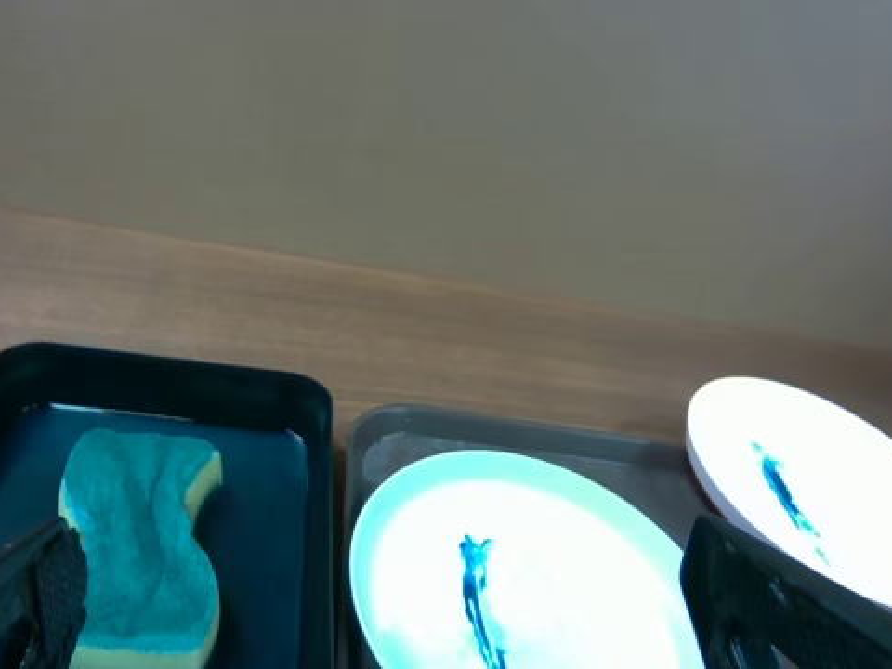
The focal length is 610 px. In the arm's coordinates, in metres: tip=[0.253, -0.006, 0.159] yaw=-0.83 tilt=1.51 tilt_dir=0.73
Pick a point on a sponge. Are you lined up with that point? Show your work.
Sponge: pixel (142, 480)
Where the gripper would land, going straight down: below the picture
Gap right in the picture ≈ -0.086 m
Gap up in the picture ≈ 0.144 m
Picture right, in the arm's axes = (cos(yaw), sin(yaw)) = (cos(-0.83), sin(-0.83)) = (0.675, -0.738)
Picture up, in the arm's axes = (-sin(yaw), cos(yaw)) = (0.738, 0.675)
Move = gap right × picture right + gap up × picture up = -0.086 × (0.675, -0.738) + 0.144 × (0.738, 0.675) = (0.048, 0.161) m
Goal = tip + move = (0.253, -0.006) + (0.048, 0.161) = (0.301, 0.155) m
Distance to move = √(0.048² + 0.161²) = 0.168 m
Lined up (within 0.02 m)? 0.168 ≥ 0.02, so no
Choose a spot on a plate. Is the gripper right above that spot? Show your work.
Plate: pixel (497, 541)
Where the gripper would land, going straight down: below the picture
Gap right in the picture ≈ 0.098 m
Gap up in the picture ≈ 0.165 m
Picture right, in the arm's axes = (cos(yaw), sin(yaw)) = (cos(-0.83), sin(-0.83)) = (0.675, -0.738)
Picture up, in the arm's axes = (-sin(yaw), cos(yaw)) = (0.738, 0.675)
Move = gap right × picture right + gap up × picture up = 0.098 × (0.675, -0.738) + 0.165 × (0.738, 0.675) = (0.188, 0.039) m
Goal = tip + move = (0.253, -0.006) + (0.188, 0.039) = (0.441, 0.033) m
Distance to move = √(0.188² + 0.039²) = 0.192 m
Lined up (within 0.02 m)? 0.192 ≥ 0.02, so no
